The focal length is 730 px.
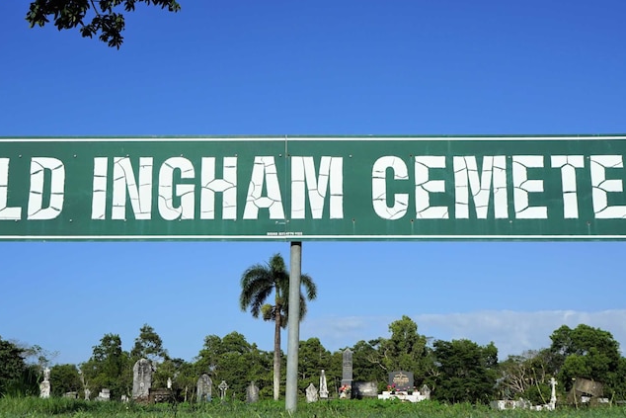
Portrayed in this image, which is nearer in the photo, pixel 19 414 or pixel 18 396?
pixel 19 414

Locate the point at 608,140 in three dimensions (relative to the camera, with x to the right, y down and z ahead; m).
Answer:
(4.78, -1.10, 12.04)

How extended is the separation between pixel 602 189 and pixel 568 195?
1.85 feet

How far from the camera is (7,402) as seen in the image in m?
13.3

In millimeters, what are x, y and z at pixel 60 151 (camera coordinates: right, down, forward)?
(-4190, -951, 12062)

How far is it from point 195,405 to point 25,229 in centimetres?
405

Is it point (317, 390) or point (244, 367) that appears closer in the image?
point (317, 390)

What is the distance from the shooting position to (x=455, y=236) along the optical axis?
11.6 m

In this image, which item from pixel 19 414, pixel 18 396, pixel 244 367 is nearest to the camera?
pixel 19 414

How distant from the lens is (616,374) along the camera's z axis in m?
62.1

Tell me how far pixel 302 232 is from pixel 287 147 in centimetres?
143

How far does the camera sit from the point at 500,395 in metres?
51.2

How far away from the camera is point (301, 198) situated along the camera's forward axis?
38.2 feet

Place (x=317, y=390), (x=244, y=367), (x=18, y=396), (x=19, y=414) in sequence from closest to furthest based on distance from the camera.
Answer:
1. (x=19, y=414)
2. (x=18, y=396)
3. (x=317, y=390)
4. (x=244, y=367)

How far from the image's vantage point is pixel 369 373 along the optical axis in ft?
221

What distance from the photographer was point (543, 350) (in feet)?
245

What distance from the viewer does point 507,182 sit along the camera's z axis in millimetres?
11829

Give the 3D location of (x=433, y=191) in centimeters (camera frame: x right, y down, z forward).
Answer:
(193, -28, 1178)

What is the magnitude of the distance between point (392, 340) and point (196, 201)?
59824mm

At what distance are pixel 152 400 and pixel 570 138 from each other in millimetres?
13418

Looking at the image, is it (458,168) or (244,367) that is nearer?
(458,168)

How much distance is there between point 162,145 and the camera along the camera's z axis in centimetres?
1199

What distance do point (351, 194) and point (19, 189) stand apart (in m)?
5.47
